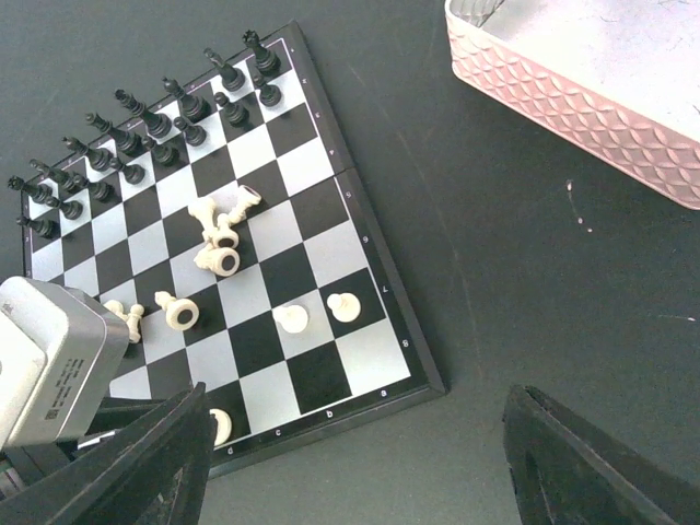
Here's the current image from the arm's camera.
Looking through the camera, the point at <623, 109> is about 0.188 metres away.
The range from the camera to the point at <638, 490> is 0.053 metres.
The distance between the camera and the point at <559, 102> comes out to 0.218 metres.
